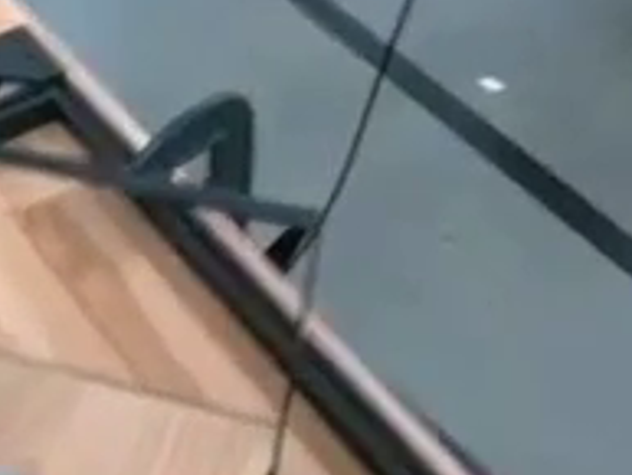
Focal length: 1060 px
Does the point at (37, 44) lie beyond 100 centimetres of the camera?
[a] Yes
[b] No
b
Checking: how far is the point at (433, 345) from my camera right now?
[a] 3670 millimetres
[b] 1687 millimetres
b
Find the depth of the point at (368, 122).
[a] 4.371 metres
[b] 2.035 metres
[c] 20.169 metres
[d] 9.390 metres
b
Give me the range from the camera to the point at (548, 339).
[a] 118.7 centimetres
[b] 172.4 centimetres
b
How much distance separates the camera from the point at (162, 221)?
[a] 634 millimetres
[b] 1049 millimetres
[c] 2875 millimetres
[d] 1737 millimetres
a
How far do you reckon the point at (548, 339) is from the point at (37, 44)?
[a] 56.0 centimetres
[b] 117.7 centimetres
b
